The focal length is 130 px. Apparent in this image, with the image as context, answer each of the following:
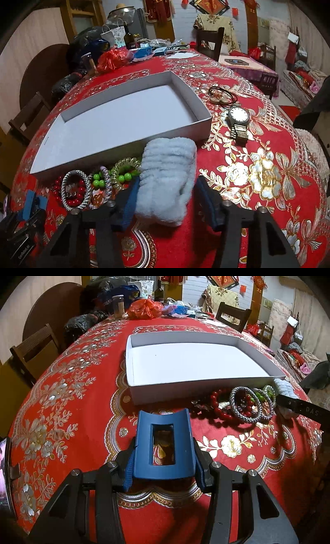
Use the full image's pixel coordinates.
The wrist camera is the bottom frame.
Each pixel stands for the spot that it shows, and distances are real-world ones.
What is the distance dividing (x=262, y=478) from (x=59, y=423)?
0.285 meters

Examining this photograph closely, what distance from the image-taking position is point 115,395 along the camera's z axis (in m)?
0.179

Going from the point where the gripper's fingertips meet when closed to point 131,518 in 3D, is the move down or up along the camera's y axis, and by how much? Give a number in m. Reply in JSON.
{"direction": "down", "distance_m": 0.062}

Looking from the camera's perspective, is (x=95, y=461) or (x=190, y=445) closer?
(x=190, y=445)

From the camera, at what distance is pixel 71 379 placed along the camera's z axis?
0.212m

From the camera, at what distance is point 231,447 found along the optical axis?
126mm

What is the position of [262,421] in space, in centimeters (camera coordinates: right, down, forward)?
(14.9, 1.5, 14.8)

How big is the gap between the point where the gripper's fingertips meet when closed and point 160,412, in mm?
45

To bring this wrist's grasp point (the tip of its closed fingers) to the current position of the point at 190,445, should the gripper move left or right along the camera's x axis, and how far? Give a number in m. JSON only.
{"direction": "right", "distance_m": 0.022}

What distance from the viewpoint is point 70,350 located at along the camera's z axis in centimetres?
34.3

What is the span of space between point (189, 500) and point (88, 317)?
1.125 meters

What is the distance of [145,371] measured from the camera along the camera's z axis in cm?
21.2

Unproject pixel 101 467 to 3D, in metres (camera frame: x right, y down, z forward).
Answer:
(-0.041, 0.038, 0.073)

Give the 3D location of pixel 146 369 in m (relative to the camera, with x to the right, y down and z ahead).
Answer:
(-0.028, -0.074, 0.216)

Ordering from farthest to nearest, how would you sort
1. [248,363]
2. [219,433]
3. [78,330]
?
[78,330] > [248,363] > [219,433]

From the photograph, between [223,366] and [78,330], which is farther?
[78,330]

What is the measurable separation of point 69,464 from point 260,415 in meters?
0.251

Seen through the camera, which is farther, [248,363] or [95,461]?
[248,363]

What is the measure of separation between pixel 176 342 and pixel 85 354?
25.6 centimetres

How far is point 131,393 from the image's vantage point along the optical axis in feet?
0.481

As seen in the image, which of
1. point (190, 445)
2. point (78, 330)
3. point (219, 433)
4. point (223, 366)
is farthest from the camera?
point (78, 330)

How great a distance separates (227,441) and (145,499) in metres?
0.109

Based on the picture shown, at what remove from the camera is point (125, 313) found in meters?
0.615

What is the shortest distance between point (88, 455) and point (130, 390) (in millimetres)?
91

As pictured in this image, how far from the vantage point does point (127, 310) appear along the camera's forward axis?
0.606m

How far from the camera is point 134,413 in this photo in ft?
0.517

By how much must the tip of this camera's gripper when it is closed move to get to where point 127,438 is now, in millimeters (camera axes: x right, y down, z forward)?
(-38, -5, 5)
